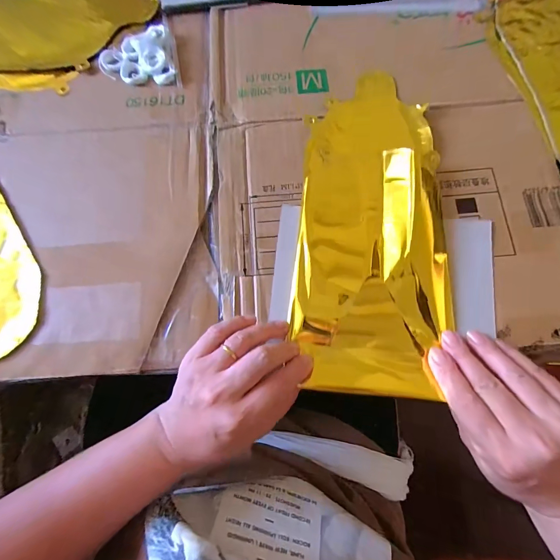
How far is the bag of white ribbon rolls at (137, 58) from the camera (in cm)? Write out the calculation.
Edges: (97, 59), (173, 60)
True size ≈ 8.5 cm
Size in pixels = √((173 - 97)² + (60 - 59)²) = 76 px
Focal length ≈ 330 px
Distance = focal length × true size / size in pixels = 330 × 8.5 / 76 = 36.9 cm
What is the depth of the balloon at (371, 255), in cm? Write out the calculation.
Edges: (387, 73), (358, 394)
True size ≈ 29.7 cm
Size in pixels = √((387 - 358)² + (394 - 73)²) = 322 px
Distance = focal length × true size / size in pixels = 330 × 29.7 / 322 = 30.4 cm
